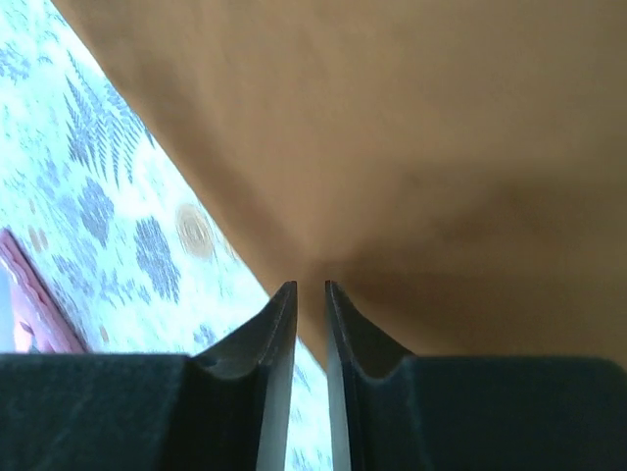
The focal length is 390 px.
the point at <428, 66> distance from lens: 11.1 centimetres.
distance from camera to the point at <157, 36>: 18.7 centimetres.
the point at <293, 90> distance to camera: 14.4 centimetres.
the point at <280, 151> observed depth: 15.7 centimetres.
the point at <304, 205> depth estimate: 15.6 centimetres.
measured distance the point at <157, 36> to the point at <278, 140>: 9.2 centimetres.
